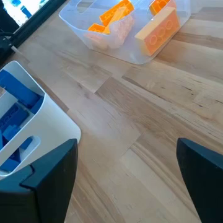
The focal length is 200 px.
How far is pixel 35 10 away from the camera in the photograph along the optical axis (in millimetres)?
728

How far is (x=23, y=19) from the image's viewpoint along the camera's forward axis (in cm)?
77.3

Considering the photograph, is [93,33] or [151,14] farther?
[151,14]

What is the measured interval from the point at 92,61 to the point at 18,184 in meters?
0.331

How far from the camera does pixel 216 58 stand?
0.241m

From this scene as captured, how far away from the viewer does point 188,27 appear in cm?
29.6

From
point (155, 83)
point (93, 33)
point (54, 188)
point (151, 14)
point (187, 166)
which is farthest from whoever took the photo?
point (151, 14)

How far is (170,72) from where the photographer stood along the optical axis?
0.264 metres

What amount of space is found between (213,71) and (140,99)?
0.091 m

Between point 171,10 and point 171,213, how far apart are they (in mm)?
254

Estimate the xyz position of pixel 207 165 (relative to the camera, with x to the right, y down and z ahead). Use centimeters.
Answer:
(3.7, 2.1, 7.8)

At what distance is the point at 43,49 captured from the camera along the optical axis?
1.704 ft

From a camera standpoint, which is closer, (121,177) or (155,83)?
(121,177)

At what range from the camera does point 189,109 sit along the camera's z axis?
0.220 meters

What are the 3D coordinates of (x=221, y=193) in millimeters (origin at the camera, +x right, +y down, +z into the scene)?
(39, 29, 70)

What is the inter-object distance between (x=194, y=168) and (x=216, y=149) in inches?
4.48

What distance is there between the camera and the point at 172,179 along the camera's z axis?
0.187m
